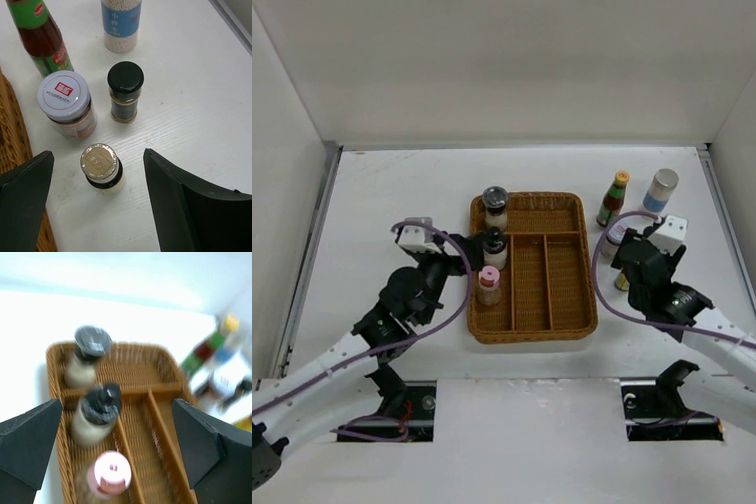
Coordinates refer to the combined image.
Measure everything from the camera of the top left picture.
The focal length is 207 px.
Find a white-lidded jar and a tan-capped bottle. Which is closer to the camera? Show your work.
White-lidded jar: at (64, 102), depth ≈ 23.5 cm
Tan-capped bottle: at (100, 167), depth ≈ 16.3 cm
Depths: 16.3 < 23.5
Answer: tan-capped bottle
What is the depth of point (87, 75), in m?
0.355
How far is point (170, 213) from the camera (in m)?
0.091
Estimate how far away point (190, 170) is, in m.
0.292
